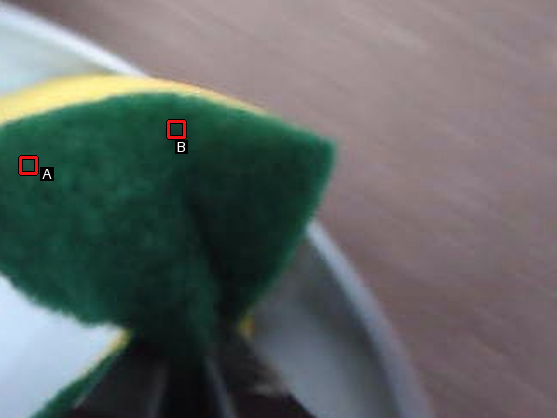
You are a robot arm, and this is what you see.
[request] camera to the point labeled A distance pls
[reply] 11.2 cm
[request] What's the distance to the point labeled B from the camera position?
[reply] 11.9 cm
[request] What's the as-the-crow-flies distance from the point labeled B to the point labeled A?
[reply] 2.3 cm
